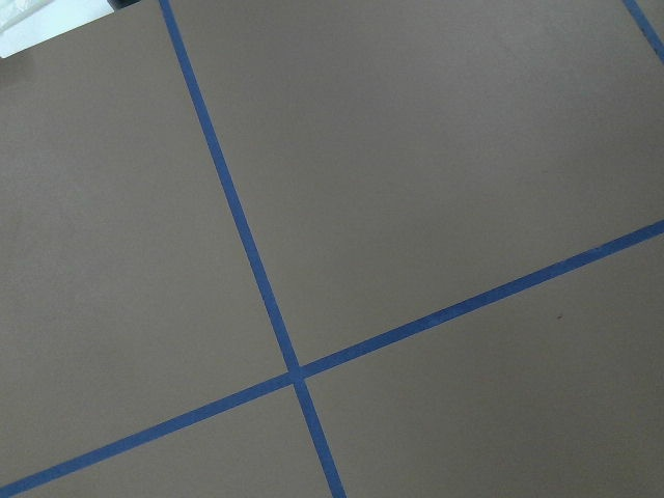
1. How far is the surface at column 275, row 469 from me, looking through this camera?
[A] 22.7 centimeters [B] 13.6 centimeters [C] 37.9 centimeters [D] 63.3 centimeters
C
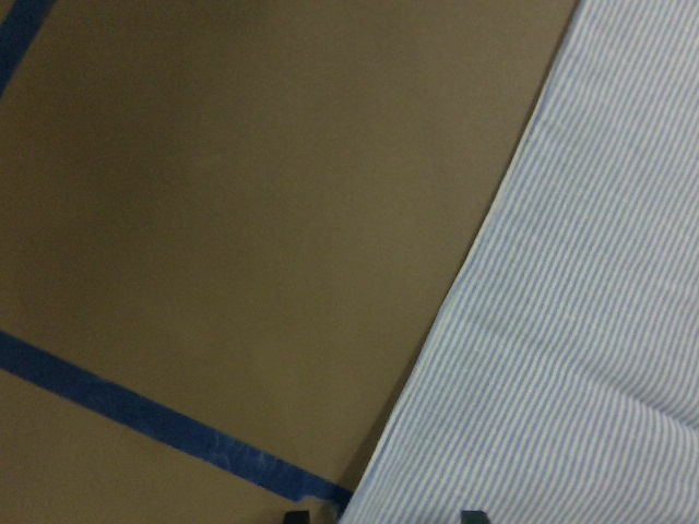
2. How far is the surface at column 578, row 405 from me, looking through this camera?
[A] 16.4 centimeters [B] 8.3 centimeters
A
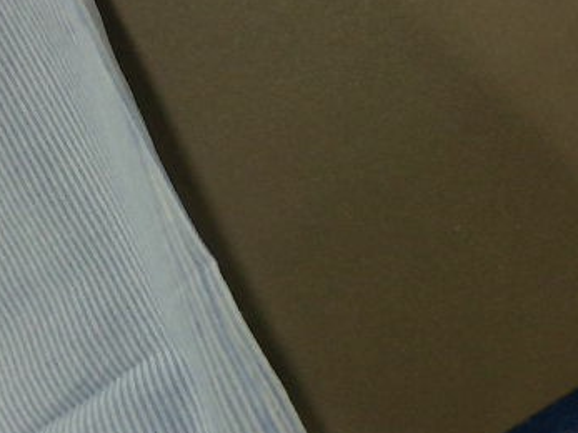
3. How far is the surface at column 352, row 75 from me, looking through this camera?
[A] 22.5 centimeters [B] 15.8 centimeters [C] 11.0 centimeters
A
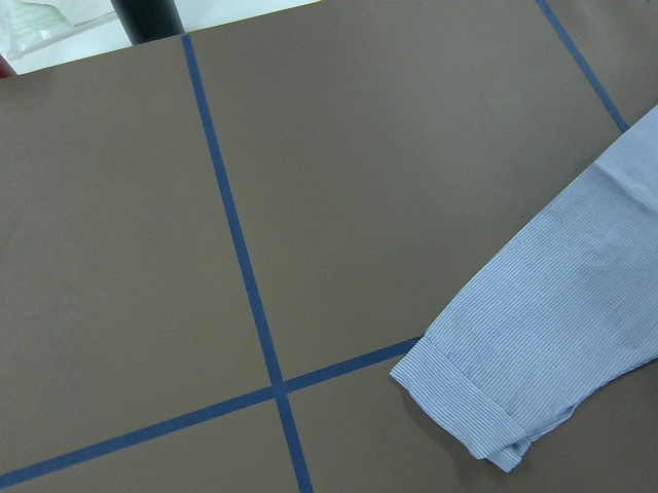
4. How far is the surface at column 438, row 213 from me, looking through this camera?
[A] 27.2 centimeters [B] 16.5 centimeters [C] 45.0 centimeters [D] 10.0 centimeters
C
